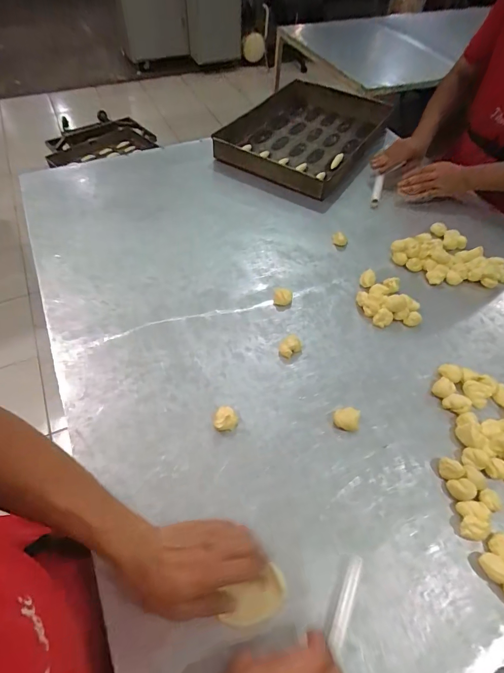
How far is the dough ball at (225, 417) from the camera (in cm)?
57.2
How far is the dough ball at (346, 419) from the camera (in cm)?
57.8
